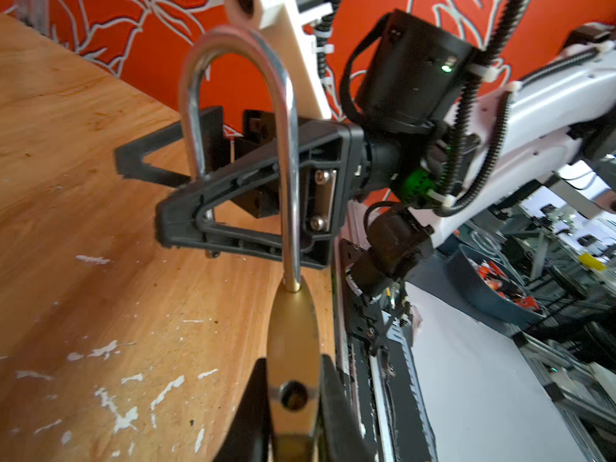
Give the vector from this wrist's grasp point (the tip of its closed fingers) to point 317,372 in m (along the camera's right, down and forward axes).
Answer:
(0.010, -0.011, -0.023)

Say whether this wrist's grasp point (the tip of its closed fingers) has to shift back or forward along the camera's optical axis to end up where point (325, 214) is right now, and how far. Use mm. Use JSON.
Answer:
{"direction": "forward", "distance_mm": 27}

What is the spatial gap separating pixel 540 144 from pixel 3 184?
58.0 centimetres

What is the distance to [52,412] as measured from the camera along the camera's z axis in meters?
0.173

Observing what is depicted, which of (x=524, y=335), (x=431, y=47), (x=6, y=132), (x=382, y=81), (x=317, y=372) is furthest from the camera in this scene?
(x=524, y=335)

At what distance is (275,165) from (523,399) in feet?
2.129

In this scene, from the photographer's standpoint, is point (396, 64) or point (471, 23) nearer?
point (396, 64)

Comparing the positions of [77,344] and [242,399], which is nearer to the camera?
[242,399]

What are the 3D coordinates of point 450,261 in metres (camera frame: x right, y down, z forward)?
(0.372, 0.075, 0.713)

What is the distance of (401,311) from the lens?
0.466 m

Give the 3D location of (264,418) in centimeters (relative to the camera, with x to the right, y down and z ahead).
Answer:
(-1.2, 4.6, 7.0)

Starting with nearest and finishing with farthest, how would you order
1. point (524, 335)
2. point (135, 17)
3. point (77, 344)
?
point (77, 344)
point (135, 17)
point (524, 335)

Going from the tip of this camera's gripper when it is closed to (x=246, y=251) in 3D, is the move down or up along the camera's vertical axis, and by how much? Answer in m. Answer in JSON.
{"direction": "up", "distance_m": 0.039}

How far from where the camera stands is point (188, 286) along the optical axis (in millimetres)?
289

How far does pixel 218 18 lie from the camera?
498 mm

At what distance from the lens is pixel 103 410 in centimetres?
18.8

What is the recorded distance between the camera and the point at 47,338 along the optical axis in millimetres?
194

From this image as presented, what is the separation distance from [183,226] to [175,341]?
200mm

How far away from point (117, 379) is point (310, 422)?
222mm

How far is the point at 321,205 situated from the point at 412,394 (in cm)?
35.5

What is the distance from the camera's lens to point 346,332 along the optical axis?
1.245ft

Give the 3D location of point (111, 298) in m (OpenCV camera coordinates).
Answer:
(-0.188, 0.060, 0.237)

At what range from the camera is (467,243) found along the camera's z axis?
74.5cm

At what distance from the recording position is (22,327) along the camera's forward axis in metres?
0.190

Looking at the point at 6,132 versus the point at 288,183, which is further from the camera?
the point at 6,132

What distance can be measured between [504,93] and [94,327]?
1.352 ft

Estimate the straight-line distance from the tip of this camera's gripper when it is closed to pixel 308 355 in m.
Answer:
0.024
